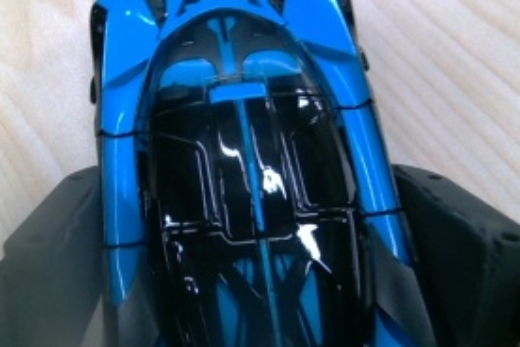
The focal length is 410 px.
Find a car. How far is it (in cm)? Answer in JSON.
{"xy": [253, 217], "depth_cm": 7.1}
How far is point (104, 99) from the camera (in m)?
0.082
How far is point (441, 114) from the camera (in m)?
0.118
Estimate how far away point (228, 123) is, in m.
0.075
